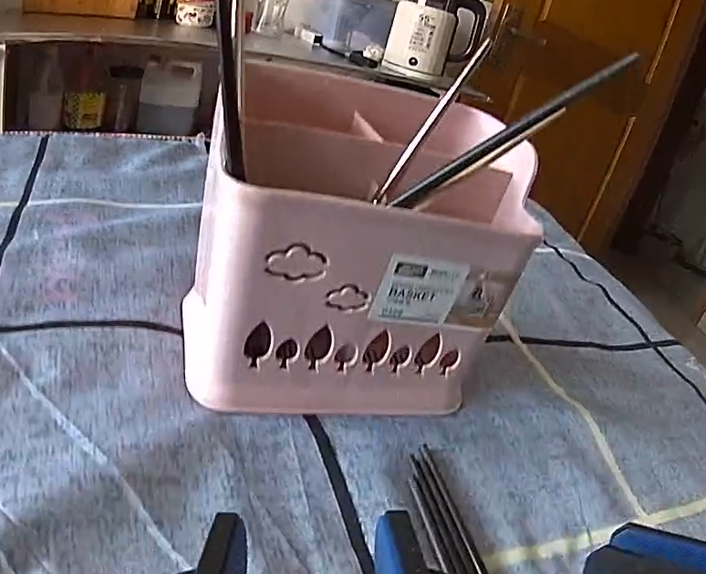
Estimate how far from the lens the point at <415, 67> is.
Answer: approx. 124.2 centimeters
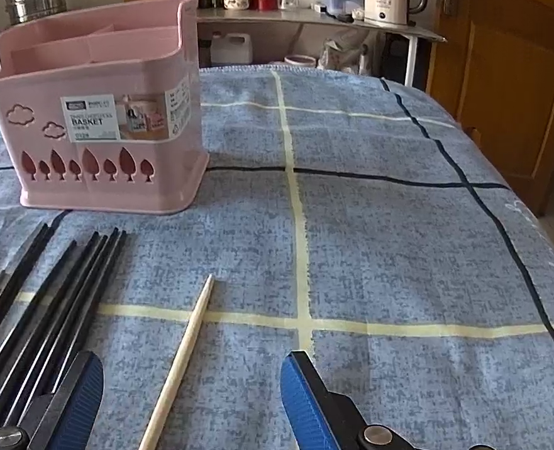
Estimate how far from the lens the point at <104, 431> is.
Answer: approx. 13.4 centimeters
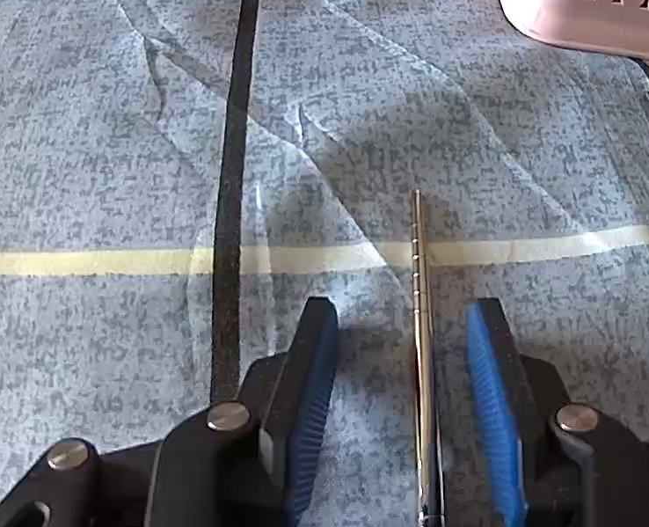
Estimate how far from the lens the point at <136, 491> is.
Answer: approx. 7.8 centimeters
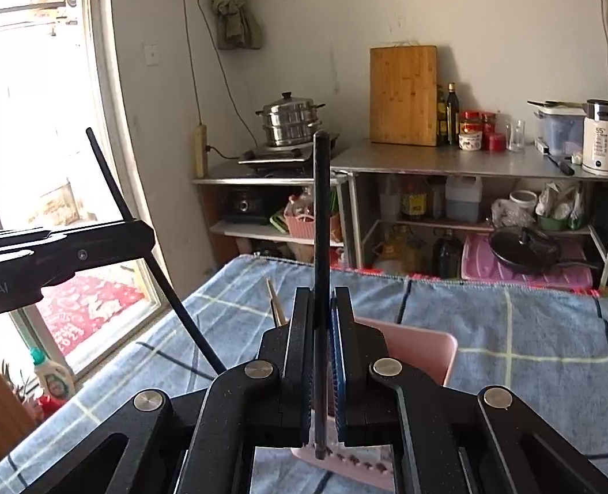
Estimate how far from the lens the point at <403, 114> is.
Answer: approx. 141.9 centimeters
